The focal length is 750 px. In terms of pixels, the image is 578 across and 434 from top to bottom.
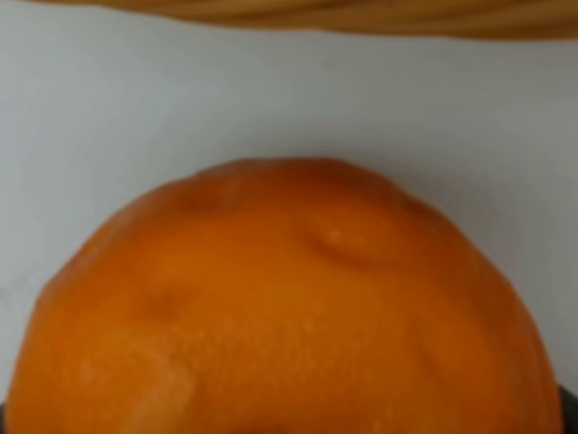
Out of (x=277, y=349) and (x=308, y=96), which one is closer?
(x=277, y=349)

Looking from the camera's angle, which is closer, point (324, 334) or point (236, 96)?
point (324, 334)

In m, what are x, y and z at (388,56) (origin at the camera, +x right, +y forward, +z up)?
(0.019, 0.146, 0.031)

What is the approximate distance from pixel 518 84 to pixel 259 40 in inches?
1.96

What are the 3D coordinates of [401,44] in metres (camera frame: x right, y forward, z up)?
(0.021, 0.146, 0.033)

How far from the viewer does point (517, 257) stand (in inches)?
5.56

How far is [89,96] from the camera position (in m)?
0.144

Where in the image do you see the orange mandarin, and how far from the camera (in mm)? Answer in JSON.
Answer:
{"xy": [285, 354], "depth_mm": 80}

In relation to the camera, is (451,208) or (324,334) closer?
(324,334)

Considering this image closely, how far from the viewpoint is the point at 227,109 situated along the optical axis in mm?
144

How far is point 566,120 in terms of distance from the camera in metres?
0.145

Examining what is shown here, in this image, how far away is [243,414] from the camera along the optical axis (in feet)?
0.258

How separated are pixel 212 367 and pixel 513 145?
8.7 centimetres

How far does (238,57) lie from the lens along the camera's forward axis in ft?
0.477

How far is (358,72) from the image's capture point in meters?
0.145

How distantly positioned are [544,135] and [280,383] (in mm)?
88

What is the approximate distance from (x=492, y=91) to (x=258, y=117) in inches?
1.75

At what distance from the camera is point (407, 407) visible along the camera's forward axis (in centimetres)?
8.1
